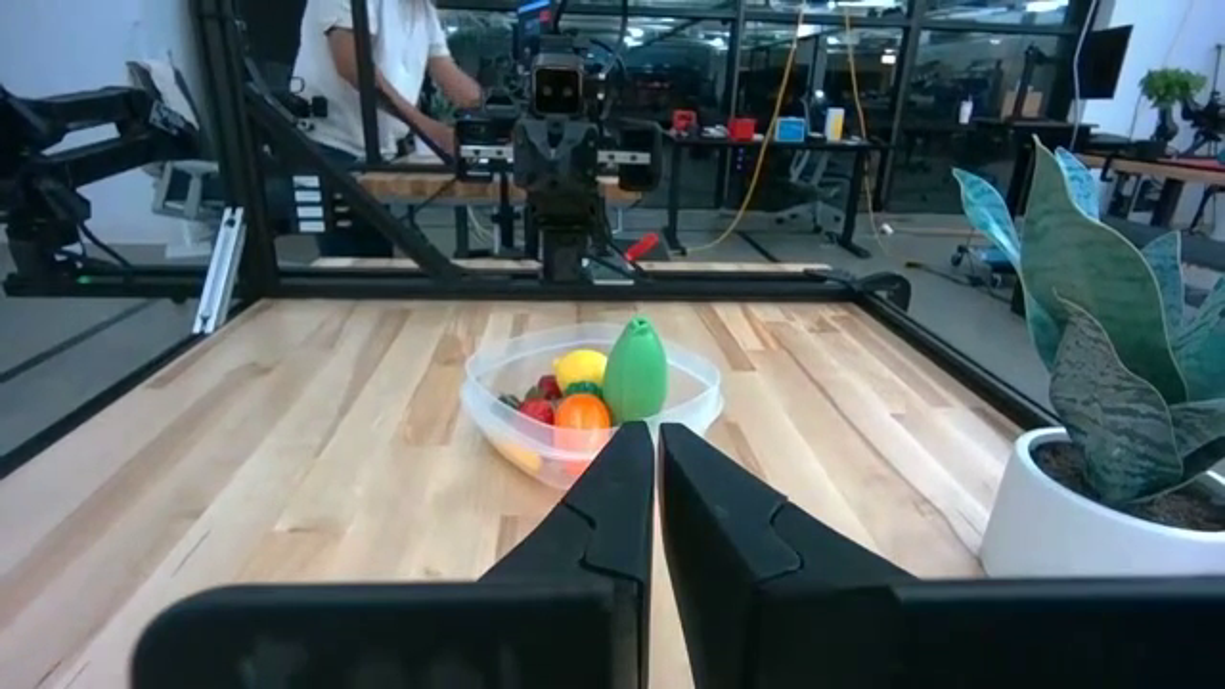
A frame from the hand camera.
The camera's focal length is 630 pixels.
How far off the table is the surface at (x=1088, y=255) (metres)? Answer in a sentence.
It's 0.190 m up.
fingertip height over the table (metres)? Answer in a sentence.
I'd estimate 0.189 m.
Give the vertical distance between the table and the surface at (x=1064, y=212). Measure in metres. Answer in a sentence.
It's 0.206 m up.
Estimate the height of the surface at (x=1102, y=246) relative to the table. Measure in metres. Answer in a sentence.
It's 0.195 m up.
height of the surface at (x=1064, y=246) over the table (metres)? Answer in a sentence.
It's 0.193 m up.
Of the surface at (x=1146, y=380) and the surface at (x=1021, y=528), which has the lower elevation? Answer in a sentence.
It's the surface at (x=1021, y=528).
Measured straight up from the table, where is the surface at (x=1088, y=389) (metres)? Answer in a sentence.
It's 0.129 m up.
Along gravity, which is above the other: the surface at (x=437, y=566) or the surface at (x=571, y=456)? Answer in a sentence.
It's the surface at (x=571, y=456).
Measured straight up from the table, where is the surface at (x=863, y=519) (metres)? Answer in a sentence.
It's 0.000 m up.
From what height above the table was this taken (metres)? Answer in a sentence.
The camera is at 0.249 m.
